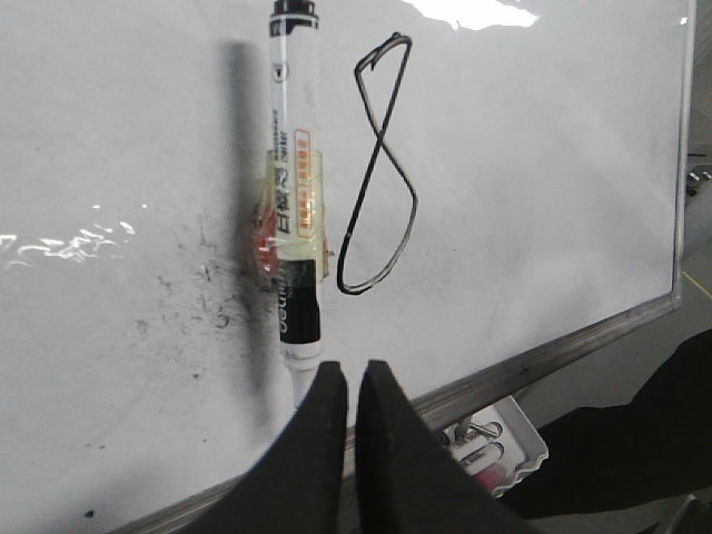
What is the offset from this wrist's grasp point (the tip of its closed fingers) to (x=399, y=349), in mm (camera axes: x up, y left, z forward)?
(-16, -21, 139)

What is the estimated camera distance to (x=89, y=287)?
15.6 centimetres

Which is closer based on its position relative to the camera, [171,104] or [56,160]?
[56,160]

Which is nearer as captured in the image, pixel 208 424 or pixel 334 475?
pixel 334 475

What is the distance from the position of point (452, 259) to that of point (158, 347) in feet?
0.515

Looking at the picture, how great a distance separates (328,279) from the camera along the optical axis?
219 millimetres

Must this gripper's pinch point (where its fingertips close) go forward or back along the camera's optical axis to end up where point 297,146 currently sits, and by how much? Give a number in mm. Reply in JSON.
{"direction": "forward", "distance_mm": 54}

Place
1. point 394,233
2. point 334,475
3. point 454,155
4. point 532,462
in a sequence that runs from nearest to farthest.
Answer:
point 334,475
point 394,233
point 454,155
point 532,462

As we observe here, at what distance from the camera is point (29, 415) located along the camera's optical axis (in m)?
0.148

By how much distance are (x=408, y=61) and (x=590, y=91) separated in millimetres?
197

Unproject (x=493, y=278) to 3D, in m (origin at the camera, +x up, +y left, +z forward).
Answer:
(-0.019, -0.077, 0.311)

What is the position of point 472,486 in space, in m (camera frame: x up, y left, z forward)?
(-0.031, -0.015, 0.071)

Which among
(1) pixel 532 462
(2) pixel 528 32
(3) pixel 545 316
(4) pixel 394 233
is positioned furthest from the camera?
(1) pixel 532 462

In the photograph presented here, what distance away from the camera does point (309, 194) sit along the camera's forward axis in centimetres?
17.5

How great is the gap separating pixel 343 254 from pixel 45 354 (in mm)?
111

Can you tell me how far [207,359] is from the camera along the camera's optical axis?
0.600 ft

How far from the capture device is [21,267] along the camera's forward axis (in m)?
0.144

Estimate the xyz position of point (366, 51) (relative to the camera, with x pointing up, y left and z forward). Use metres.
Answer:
(0.079, -0.004, 0.224)

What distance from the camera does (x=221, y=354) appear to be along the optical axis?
0.187 metres

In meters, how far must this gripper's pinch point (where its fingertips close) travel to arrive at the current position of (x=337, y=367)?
0.012

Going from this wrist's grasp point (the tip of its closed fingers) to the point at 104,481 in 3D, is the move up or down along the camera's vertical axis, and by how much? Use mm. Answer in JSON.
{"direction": "down", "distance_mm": 36}

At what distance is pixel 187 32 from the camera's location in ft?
0.554

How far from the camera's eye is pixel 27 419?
148mm

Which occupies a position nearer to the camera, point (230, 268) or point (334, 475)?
point (334, 475)

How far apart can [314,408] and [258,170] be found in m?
0.117

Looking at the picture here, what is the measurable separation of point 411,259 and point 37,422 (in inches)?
6.30

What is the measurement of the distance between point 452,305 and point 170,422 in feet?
0.507
